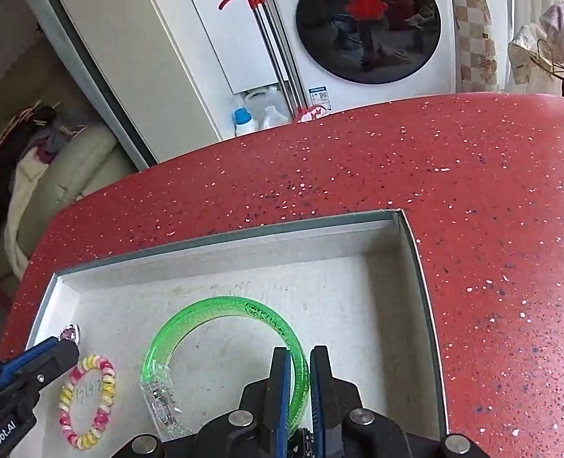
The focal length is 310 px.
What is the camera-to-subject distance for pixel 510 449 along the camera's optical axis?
0.09 metres

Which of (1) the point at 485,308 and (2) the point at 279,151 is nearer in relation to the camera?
(1) the point at 485,308

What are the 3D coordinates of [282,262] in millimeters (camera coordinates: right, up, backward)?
(0, -21, -196)

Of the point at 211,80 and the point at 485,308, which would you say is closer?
the point at 485,308

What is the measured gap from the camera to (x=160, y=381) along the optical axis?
119 millimetres

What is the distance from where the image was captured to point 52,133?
85.5 cm

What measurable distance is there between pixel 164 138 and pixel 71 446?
970 millimetres

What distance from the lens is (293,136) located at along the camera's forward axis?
30.6 centimetres

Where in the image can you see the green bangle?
(214, 312)

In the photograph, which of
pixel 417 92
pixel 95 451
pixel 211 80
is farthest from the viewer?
pixel 417 92

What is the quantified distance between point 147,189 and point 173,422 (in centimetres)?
28.0

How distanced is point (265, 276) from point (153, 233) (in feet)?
0.44

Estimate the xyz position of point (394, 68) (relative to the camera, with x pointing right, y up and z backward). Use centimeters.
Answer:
(38.9, 59.7, -97.9)

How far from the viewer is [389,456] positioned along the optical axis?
0.165 ft

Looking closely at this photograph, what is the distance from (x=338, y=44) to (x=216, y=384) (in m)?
1.10

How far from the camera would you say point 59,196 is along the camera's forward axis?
70.0cm

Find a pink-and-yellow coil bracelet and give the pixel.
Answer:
(88, 401)

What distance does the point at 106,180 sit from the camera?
0.92 meters

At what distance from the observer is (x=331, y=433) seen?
2.40 inches
